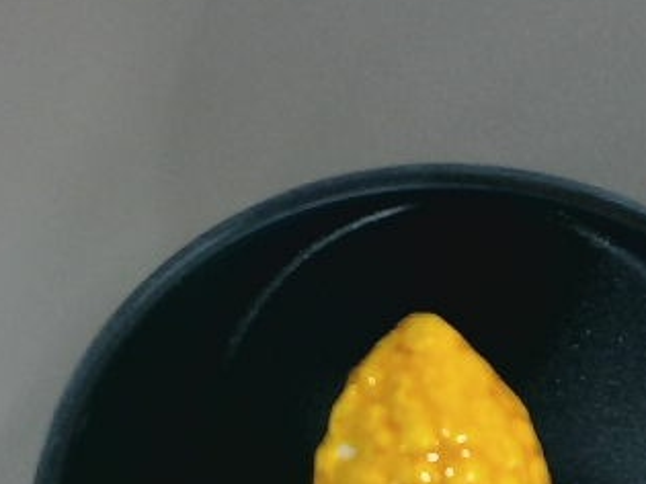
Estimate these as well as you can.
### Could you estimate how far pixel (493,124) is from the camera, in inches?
10.0

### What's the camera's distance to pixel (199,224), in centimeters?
27.2

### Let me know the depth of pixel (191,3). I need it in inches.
10.5

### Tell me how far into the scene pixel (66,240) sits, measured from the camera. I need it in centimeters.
28.0

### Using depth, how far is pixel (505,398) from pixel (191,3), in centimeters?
14.4

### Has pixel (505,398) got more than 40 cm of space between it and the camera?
No.

